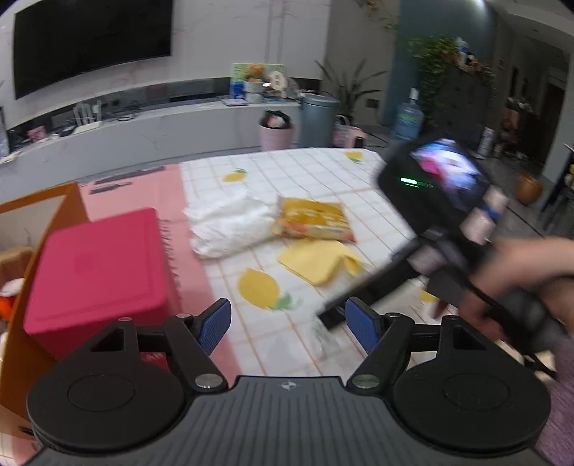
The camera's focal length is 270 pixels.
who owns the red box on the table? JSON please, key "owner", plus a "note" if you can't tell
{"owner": null, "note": "can't tell from the photo"}
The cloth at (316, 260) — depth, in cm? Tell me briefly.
Roughly 34.5 centimetres from the viewpoint.
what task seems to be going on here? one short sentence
Someone seems to be handling or sorting items on a table with a gripper.
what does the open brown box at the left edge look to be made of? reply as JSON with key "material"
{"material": "cardboard"}
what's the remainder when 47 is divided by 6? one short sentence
The remainder is 5.
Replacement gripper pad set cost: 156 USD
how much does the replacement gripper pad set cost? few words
156 USD
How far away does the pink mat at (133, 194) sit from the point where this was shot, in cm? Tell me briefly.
Looks like 43.5 centimetres.
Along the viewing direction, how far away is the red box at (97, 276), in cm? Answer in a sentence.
It's 14.3 centimetres away.
